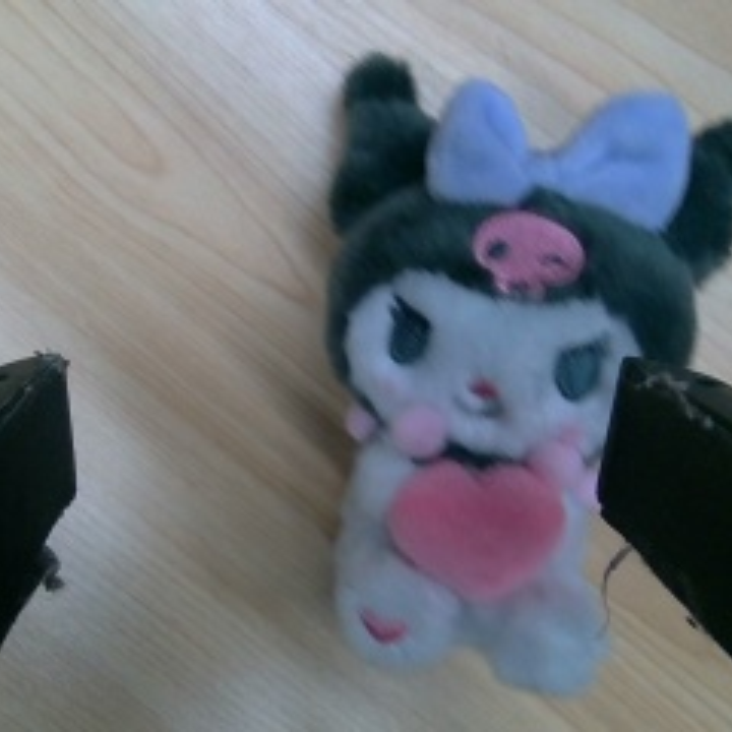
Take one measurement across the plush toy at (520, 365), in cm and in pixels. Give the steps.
True size ~ 9.6 cm
Edges: (481, 649), (550, 154)
Size in the image = sqrt((550 - 481)**2 + (649 - 154)**2) = 500 px
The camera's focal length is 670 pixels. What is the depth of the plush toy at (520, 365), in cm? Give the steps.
Depth = focal length * true size / size in the image = 670 * 9.6 / 500 = 12.9 cm
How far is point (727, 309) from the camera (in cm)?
17.4
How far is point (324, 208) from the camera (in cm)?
16.4
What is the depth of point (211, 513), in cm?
16.3
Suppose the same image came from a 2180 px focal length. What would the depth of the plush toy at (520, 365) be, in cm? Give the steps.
Depth = focal length * true size / size in the image = 2180 * 9.6 / 500 = 41.9 cm
